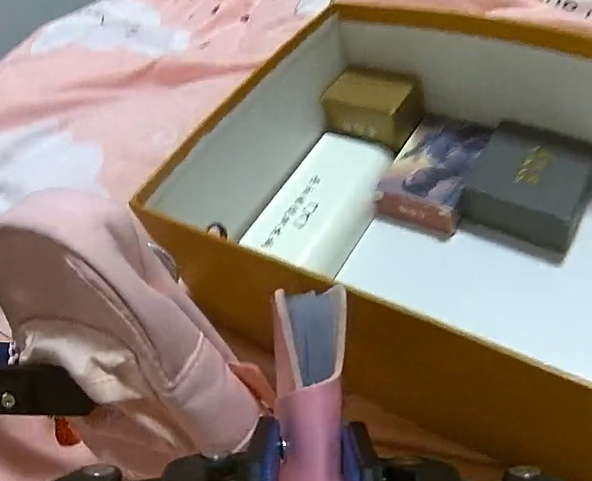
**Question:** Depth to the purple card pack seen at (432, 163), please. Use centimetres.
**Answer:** 36.1 cm

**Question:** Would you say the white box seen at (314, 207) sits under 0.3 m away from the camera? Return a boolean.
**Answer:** false

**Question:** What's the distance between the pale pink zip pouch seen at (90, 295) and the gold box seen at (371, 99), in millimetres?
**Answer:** 271 mm

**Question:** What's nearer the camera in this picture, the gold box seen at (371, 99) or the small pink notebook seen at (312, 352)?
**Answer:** the small pink notebook

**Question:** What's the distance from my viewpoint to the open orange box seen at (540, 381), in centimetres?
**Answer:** 16.7 cm

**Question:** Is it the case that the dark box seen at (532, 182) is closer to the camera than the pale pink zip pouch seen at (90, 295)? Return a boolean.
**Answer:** false

